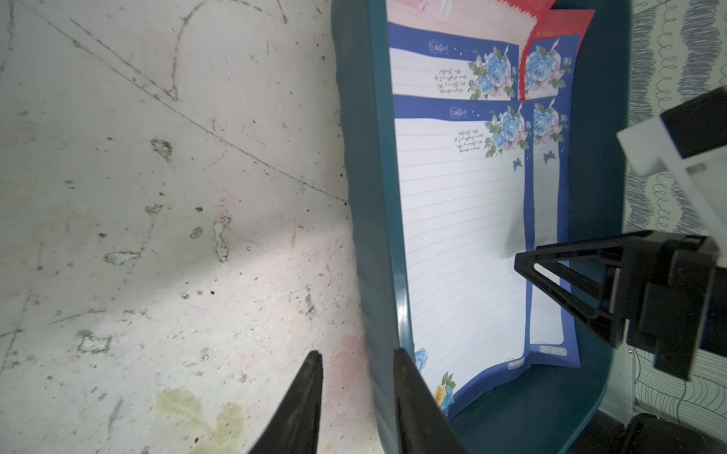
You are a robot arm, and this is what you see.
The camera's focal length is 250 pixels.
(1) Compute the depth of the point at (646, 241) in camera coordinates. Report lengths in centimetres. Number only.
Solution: 15.1
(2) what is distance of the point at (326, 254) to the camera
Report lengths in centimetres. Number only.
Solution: 16.6
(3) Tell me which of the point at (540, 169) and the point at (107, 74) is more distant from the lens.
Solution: point at (540, 169)
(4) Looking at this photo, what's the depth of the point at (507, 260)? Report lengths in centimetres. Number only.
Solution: 23.8
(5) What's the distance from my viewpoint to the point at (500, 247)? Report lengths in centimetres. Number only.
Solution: 23.2
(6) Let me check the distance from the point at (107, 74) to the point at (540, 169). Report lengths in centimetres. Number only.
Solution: 30.9
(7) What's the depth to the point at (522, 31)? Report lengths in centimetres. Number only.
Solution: 20.0
